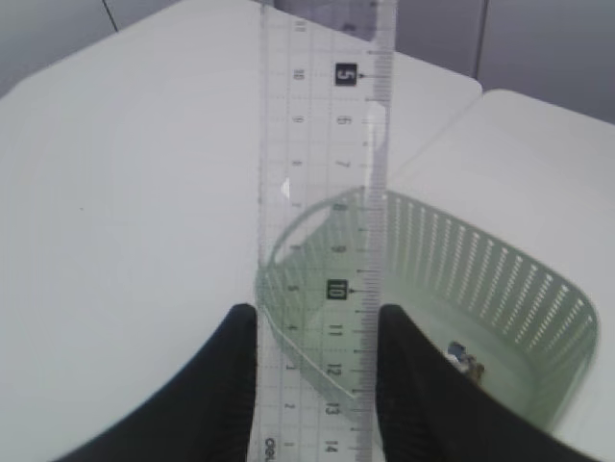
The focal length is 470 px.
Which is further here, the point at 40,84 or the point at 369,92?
the point at 40,84

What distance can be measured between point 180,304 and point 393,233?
0.691 ft

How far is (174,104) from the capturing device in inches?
26.91

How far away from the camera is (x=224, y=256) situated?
1.585 feet

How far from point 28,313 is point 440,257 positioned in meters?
0.39

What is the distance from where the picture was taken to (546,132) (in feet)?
1.81

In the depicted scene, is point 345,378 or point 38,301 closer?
point 345,378

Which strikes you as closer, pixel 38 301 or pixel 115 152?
pixel 38 301

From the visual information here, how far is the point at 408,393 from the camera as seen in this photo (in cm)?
8.8

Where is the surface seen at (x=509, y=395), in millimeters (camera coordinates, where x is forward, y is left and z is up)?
(355, -150, -133)

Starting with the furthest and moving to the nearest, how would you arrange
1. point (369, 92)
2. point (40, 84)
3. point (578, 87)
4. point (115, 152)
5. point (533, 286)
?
1. point (40, 84)
2. point (578, 87)
3. point (115, 152)
4. point (533, 286)
5. point (369, 92)

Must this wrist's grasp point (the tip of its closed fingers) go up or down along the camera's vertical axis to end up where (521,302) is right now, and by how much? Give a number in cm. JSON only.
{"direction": "down", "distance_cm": 3.3}

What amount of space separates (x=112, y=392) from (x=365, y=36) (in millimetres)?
386

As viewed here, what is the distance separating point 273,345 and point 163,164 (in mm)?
514

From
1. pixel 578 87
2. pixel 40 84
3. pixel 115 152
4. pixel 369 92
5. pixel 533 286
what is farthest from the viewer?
pixel 40 84

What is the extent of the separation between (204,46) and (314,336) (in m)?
0.76

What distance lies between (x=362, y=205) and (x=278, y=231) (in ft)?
0.07

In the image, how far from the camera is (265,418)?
122 mm

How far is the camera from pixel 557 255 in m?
0.44

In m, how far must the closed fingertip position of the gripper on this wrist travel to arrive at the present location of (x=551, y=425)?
0.22

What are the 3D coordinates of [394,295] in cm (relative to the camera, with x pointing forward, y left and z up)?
(42.6, -7.7, -7.2)

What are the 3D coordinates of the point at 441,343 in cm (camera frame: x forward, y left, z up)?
(39.1, -10.9, -10.5)

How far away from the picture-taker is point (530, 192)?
491mm

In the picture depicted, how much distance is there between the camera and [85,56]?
2.673ft

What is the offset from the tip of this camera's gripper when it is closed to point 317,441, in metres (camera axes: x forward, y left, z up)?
(0.001, 0.000, -0.026)

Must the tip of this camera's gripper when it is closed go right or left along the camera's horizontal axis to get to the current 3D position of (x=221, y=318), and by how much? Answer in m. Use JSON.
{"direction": "left", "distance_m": 0.082}

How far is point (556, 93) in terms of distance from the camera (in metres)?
0.70
